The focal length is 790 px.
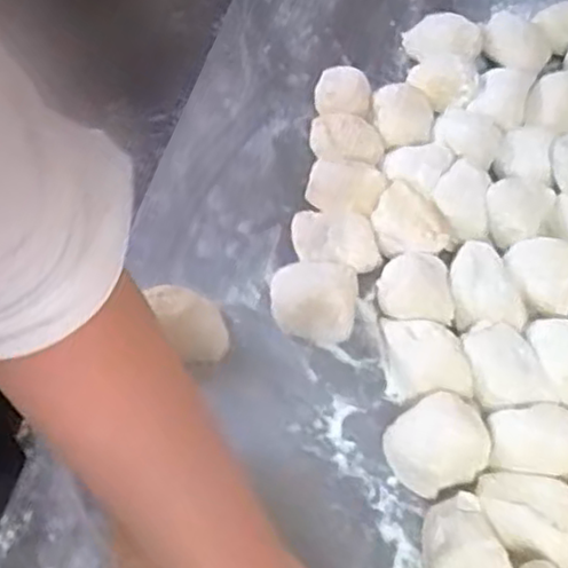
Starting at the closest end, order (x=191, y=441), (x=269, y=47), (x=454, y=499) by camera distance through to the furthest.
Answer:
(x=191, y=441) → (x=454, y=499) → (x=269, y=47)

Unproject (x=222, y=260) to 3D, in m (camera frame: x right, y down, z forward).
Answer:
(-0.042, -0.018, 0.554)

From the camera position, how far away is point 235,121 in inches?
23.85

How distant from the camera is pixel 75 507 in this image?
1.563 feet

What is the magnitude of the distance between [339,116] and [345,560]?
0.292 metres

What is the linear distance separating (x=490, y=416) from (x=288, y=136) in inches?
10.40

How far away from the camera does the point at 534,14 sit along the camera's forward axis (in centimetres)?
59.8

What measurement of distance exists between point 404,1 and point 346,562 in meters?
0.448

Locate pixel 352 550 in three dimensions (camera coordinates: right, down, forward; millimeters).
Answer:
(38, 142, 447)

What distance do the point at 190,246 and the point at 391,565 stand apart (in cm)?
25.0

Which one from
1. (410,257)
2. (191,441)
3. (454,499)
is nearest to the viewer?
(191,441)

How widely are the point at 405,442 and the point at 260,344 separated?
12.1cm

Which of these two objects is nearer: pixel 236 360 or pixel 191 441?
pixel 191 441

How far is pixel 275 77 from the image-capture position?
2.102 feet

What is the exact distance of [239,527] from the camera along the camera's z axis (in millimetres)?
351

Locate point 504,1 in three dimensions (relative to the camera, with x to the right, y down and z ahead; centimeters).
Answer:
(18.5, -23.6, 63.0)

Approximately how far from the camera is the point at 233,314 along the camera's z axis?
52.9 cm

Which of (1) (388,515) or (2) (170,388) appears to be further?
(1) (388,515)

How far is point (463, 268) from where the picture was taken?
1.578 feet

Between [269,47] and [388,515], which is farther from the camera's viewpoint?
[269,47]

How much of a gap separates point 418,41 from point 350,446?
32.2 cm

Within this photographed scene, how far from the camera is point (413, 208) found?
510 mm

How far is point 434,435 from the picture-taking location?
0.429m
